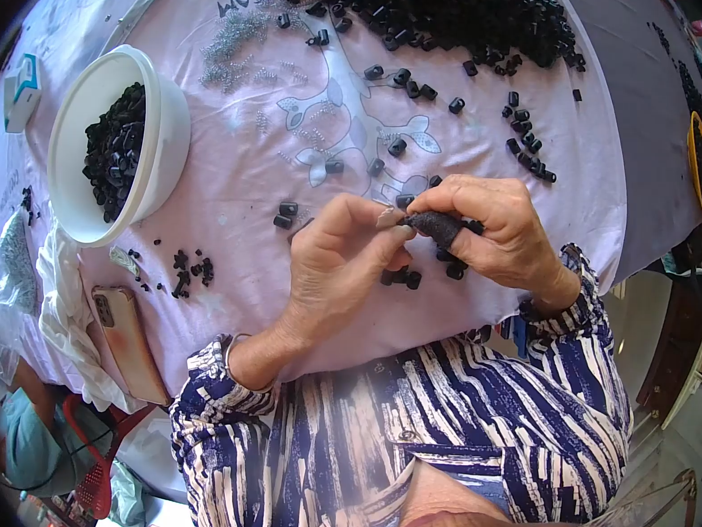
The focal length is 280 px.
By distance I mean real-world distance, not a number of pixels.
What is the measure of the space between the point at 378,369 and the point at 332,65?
288 millimetres

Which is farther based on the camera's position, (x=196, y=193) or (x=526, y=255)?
(x=196, y=193)

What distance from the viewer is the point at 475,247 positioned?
16.8 centimetres

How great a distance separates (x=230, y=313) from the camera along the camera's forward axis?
0.247 m

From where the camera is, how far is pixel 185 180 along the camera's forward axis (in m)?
0.208

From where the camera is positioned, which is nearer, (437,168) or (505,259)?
(505,259)

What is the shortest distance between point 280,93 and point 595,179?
350mm

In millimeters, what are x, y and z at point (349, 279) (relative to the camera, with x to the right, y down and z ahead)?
(-1, 11, 184)

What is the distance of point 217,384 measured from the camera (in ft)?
0.680

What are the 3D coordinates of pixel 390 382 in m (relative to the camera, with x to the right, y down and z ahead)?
(0.038, 0.115, 0.248)

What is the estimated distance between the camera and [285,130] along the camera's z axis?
206mm

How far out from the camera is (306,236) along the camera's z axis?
17.7 cm

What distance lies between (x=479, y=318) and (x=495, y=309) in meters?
0.020

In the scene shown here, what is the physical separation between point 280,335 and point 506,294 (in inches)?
8.91

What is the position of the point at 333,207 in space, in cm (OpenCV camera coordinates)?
(-1.2, -3.7, 17.7)

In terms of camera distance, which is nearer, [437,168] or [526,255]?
[526,255]

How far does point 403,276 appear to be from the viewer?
24.4 cm

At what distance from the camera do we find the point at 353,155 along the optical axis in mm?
214

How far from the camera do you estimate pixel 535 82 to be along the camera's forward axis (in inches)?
7.52

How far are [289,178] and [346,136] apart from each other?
0.059m

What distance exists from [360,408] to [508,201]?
0.691 ft
